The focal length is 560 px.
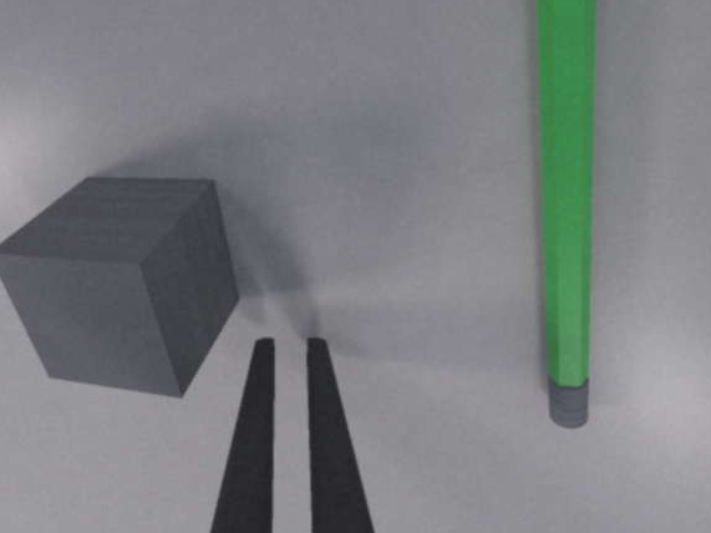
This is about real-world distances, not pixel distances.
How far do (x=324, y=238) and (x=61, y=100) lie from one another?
0.058 metres

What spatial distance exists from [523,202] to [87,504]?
19.0 centimetres

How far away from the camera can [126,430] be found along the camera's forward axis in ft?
0.537

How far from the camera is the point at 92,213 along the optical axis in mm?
98

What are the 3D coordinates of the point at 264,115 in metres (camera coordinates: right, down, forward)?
(-0.016, -0.027, 0.097)

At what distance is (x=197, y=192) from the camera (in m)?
0.102

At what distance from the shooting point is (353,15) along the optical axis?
85 millimetres

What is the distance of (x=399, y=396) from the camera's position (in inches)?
5.15

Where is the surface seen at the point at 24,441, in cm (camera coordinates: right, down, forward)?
(-11.5, 6.1, 18.2)

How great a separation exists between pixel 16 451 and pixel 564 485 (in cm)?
17.6

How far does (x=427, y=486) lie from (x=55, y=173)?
118 mm

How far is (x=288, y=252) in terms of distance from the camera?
0.372 ft

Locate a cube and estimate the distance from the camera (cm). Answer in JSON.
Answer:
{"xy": [123, 282], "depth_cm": 8.5}

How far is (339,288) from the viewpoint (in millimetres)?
116

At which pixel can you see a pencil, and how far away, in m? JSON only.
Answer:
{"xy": [567, 172], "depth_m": 0.087}

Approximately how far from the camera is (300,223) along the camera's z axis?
0.109 m
